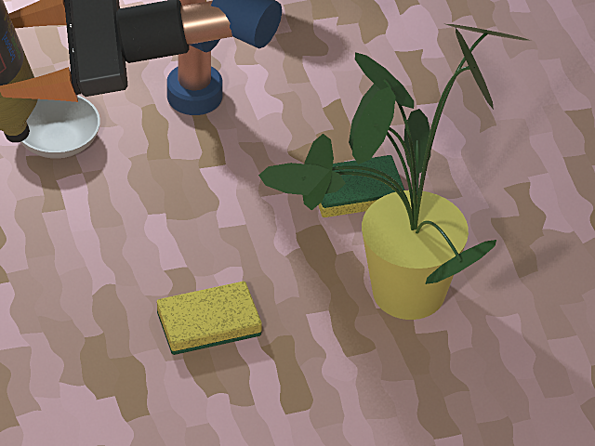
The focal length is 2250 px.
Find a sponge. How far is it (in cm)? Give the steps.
Position in the image: (208, 318)
Edge pixels: (163, 327), (255, 307)
Size in pixels = sqrt((255 - 163)^2 + (327 - 307)^2) = 94 px
Actual size ≈ 11.6 cm
Depth = focal length * actual size / size in pixels = 2250 * 11.6 / 94 = 277.7 cm
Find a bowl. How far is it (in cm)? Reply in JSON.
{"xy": [61, 127], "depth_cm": 300.0}
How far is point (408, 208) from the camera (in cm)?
270.3
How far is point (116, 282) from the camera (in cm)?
282.1
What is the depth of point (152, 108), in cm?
303.6
